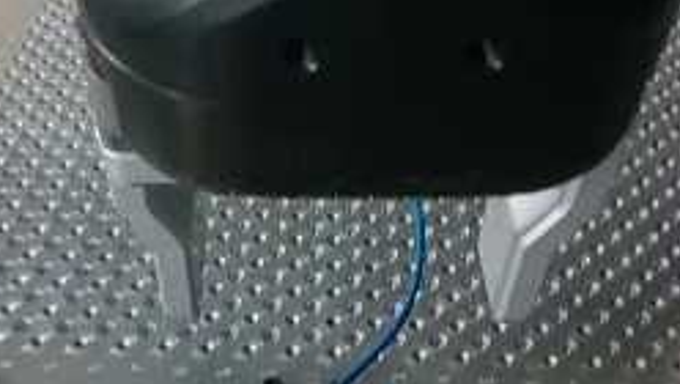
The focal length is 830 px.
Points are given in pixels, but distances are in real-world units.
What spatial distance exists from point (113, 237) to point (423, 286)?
0.167m

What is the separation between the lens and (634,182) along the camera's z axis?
0.502m

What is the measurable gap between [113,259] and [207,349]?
8.0 centimetres

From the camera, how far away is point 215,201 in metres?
0.471

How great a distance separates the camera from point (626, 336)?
1.340 feet

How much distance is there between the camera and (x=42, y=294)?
1.330 ft

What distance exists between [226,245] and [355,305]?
0.259ft

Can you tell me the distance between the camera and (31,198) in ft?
1.534

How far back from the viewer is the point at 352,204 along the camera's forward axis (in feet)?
1.559

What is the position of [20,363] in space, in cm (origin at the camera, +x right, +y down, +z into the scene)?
(-14.7, 7.8, 37.0)

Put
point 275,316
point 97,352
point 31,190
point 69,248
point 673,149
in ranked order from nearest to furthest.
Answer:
point 97,352 < point 275,316 < point 69,248 < point 31,190 < point 673,149

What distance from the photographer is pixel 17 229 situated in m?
0.443

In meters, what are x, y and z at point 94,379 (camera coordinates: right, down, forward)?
(-0.111, 0.085, 0.365)

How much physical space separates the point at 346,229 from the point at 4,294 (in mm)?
182

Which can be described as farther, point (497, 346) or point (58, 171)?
point (58, 171)

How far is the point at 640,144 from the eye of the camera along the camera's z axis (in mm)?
534

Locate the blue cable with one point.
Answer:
(346,382)

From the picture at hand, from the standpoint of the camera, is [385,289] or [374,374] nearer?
[374,374]
